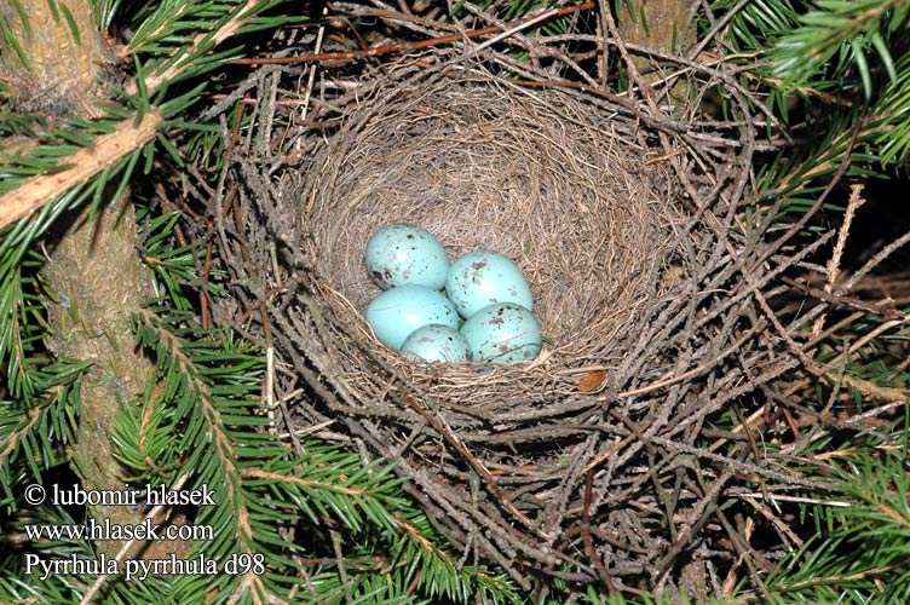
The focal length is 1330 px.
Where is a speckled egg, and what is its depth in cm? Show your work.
Location: (408, 312)
Opposite edges: (367, 321), (454, 305)
Size in the image = sqrt((454 - 367)^2 + (321 - 305)^2) = 88 px
Actual size: about 2.0 cm
Depth = focal length * actual size / size in the image = 1330 * 2.0 / 88 = 30.2 cm
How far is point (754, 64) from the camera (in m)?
0.238
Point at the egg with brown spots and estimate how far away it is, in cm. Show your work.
Location: (504, 334)
Opposite edges: (461, 333), (541, 335)
Size in the image = sqrt((541 - 461)^2 + (335 - 333)^2) = 80 px
Actual size: about 1.7 cm
Depth = focal length * actual size / size in the image = 1330 * 1.7 / 80 = 28.3 cm
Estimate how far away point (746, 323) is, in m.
0.251
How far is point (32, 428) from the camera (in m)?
0.211
